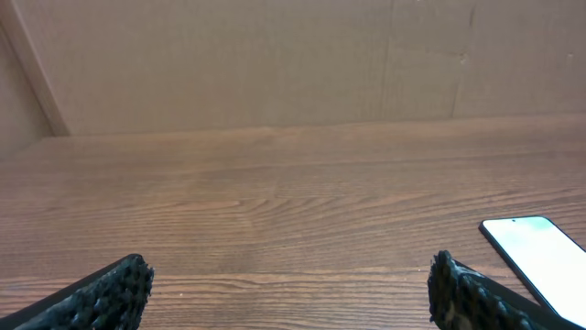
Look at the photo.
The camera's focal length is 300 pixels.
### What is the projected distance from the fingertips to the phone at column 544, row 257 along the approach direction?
15 cm

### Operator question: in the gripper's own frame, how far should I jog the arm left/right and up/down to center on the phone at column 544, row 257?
right by 24 cm / down by 13 cm

